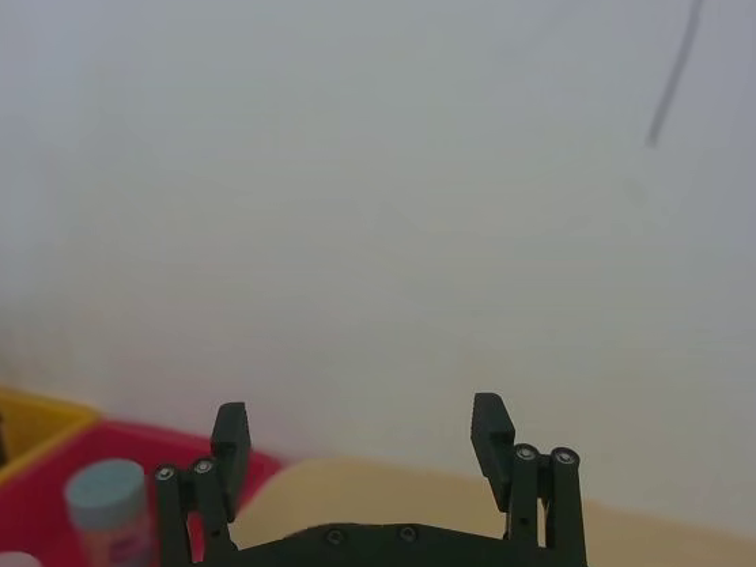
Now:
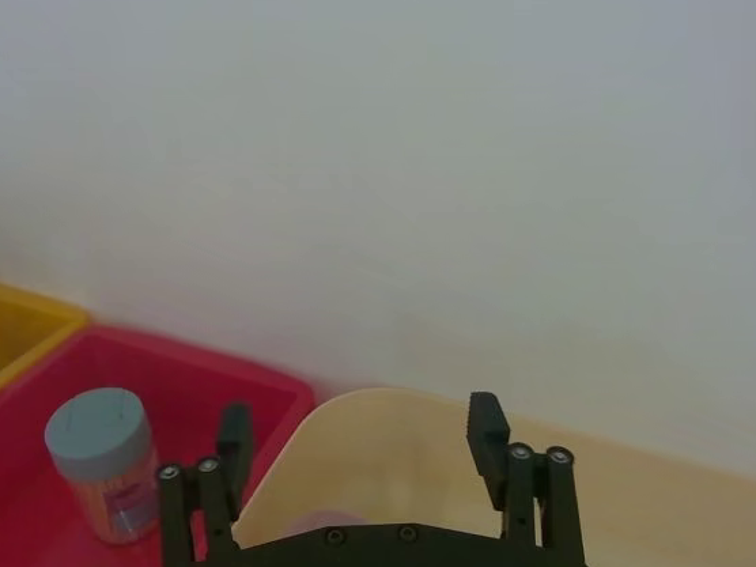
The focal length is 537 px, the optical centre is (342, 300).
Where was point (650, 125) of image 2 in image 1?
[489, 258]
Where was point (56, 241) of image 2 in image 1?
[78, 352]
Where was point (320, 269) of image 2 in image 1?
[285, 365]
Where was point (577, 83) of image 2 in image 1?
[442, 234]
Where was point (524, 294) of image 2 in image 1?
[429, 375]
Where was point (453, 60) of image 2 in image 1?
[367, 221]
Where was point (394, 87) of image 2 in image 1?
[332, 237]
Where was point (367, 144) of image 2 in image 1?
[316, 274]
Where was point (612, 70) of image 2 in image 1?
[461, 226]
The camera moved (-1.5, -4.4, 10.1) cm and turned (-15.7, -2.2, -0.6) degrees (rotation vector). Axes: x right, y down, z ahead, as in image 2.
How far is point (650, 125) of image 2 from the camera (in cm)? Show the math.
In image 1: (489, 258)
Lens distortion: small
Corrected for the turn = (489, 258) rotated by (15.7, 2.2, 0.6) degrees = (523, 103)
Shift in x = 523 - 650 = -127 px
Pixels from centre = 523 - 342 = 181 px
Depth = (focal length × move right - pixels from centre × move ahead) / shift = (537 × (-1.5) - 181 × 10.1) / (-127) = (-805.5 - 1828.1) / (-127) = -2633.6 / (-127) = 20.7 cm
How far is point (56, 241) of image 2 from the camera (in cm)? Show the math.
In image 1: (78, 352)
Lens distortion: small
Corrected for the turn = (78, 352) rotated by (15.7, 2.2, 0.6) degrees = (101, 201)
Shift in x = 101 - 56 = 45 px
Pixels from centre = 101 - 342 = -241 px
Depth = (focal length × move right - pixels from centre × move ahead) / shift = (537 × (-1.5) - (-241) × 10.1) / 45 = (-805.5 - (-2434.1)) / 45 = 1628.6 / 45 = 36.2 cm
